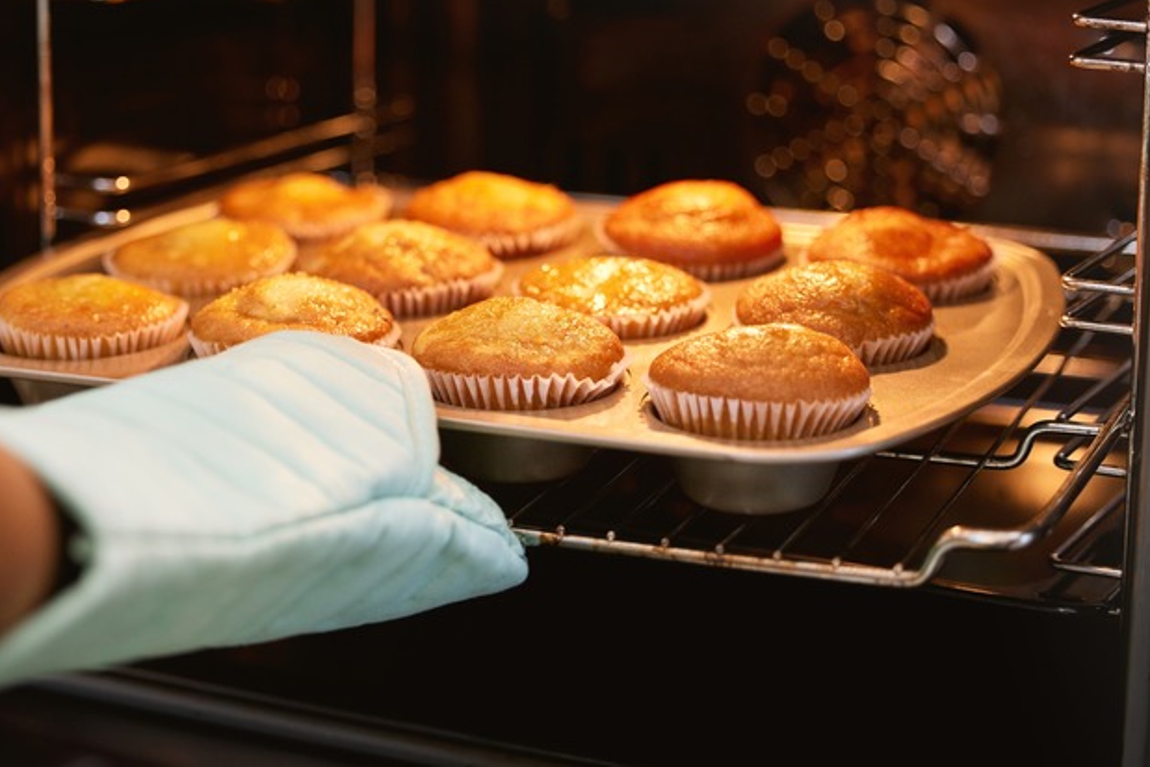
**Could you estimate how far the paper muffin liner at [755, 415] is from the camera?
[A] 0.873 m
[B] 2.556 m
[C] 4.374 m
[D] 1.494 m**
A

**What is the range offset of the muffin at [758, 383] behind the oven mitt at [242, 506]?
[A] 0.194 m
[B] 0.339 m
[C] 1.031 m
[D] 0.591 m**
A

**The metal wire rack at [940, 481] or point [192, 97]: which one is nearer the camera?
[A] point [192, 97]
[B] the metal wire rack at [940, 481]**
B

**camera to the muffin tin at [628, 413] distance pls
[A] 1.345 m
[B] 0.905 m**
B

